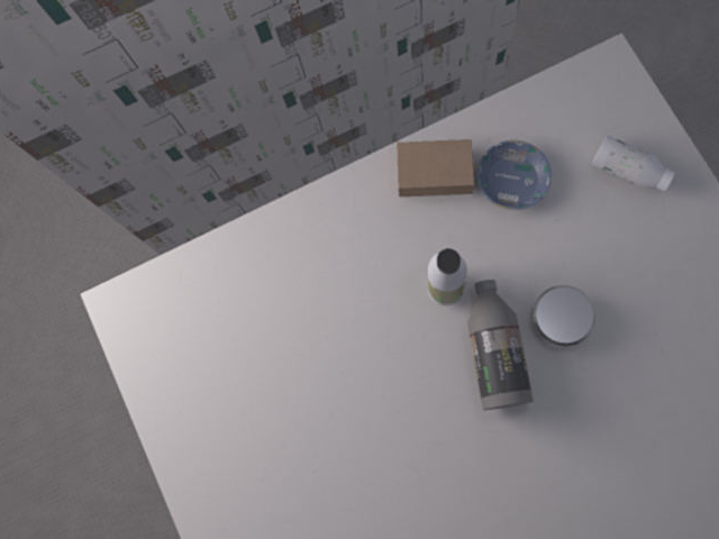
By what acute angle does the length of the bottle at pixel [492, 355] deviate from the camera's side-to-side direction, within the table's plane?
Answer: 82°
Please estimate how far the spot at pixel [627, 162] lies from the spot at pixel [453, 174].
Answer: 0.246 m
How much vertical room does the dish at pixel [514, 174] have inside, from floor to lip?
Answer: 0.016 m
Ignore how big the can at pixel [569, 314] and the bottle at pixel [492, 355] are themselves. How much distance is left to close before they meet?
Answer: 0.022 m
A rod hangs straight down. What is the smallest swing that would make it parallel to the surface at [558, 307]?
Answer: 90°
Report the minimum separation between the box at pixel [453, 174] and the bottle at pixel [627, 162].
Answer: 0.173 m
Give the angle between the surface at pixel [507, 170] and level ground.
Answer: 0°
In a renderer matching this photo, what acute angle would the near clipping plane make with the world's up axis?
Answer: 75°
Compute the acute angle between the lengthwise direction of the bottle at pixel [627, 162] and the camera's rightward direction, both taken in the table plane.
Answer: 29°
